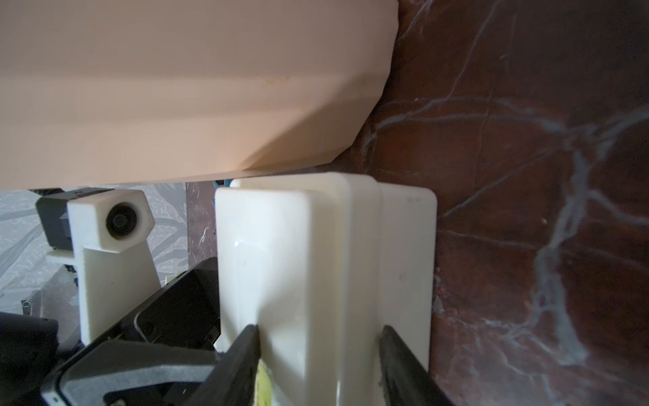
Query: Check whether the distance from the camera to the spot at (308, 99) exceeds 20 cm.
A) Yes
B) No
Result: B
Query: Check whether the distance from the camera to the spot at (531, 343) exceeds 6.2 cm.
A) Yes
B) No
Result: A
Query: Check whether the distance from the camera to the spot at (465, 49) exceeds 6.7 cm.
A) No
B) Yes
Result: B
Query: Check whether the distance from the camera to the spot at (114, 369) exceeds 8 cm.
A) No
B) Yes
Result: B
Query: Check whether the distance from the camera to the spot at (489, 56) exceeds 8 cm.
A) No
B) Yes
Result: B
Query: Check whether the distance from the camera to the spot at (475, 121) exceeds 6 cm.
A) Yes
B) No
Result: A
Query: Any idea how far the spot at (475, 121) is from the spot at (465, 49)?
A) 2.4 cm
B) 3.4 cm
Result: B
